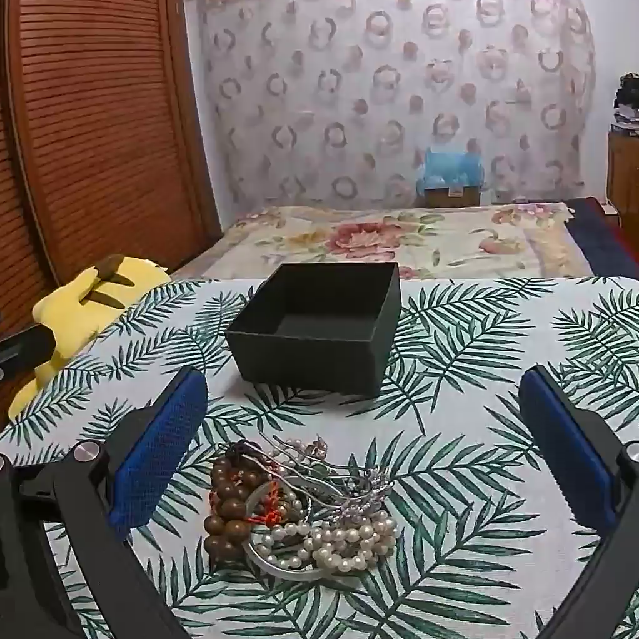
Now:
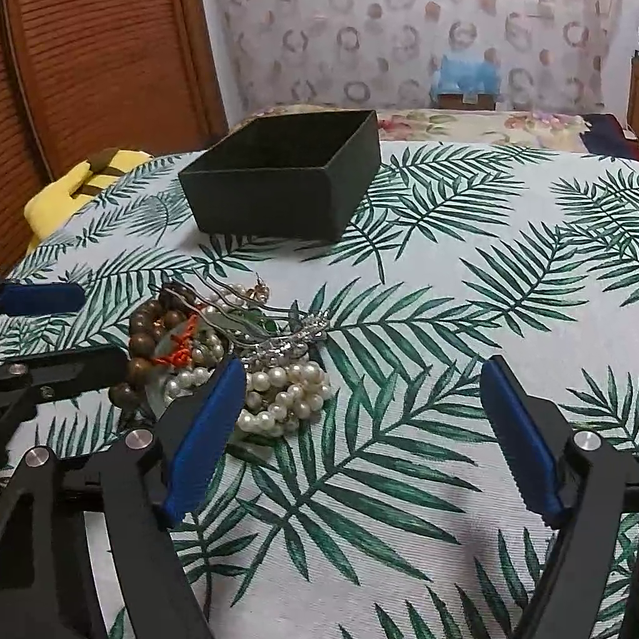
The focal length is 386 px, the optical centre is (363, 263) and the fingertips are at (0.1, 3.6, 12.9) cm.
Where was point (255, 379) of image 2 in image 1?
[348, 534]
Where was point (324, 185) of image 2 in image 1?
[364, 354]
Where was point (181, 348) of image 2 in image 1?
[272, 510]
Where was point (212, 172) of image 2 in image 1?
[260, 335]
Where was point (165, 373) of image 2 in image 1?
[257, 529]
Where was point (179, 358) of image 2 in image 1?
[272, 518]
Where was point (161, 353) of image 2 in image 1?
[252, 513]
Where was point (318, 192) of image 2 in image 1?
[361, 360]
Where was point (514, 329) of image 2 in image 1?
[533, 465]
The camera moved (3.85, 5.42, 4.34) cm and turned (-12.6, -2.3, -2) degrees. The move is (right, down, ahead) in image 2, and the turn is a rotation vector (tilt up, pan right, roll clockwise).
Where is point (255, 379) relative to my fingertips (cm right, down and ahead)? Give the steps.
Same point in image 1: (348, 534)
Lens distortion: noticeable, but triangulation still works here
Corrected for the turn = (348, 534) rotated by (12.6, 2.3, 2) degrees = (357, 422)
Shift in x = 357 − 255 = 102 px
Pixels from centre = 357 − 363 = -6 px
Depth = (focal length × move right − pixels from centre × move ahead) ÷ shift = (386 × 3.85 − (-6) × 4.34) ÷ 102 = (1486.1 − (-26.04)) ÷ 102 = 1512.14 ÷ 102 = 14.8 cm
Right of the camera ≈ -4.4 cm
Down from the camera ≈ 4.7 cm
From the fingertips = (right, down, depth) − fingertips = (-4.4, 4.7, 14.8) − (0.1, 3.6, 12.9) = (-4.5, 1.1, 1.9) cm
If I closed now, would that point be between the fingertips? no
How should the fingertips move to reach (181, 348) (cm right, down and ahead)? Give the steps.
Same point in image 1: (272, 510)
Lens distortion: noticeable, but triangulation still works here
Corrected for the turn = (272, 510) rotated by (12.6, 2.3, 2) degrees = (290, 400)
Shift in x = 290 − 181 = 109 px
Pixels from centre = 290 − 363 = -73 px
Depth = (focal length × move right − pixels from centre × move ahead) ÷ shift = (386 × 3.85 − (-73) × 4.34) ÷ 109 = (1486.1 − (-316.82)) ÷ 109 = 1802.92 ÷ 109 = 16.5 cm
Right of the camera ≈ -8.6 cm
Down from the camera ≈ 4.0 cm
From the fingertips = (right, down, depth) − fingertips = (-8.6, 4.0, 16.5) − (0.1, 3.6, 12.9) = (-8.7, 0.4, 3.6) cm
If I closed now, would that point be between the fingertips? no
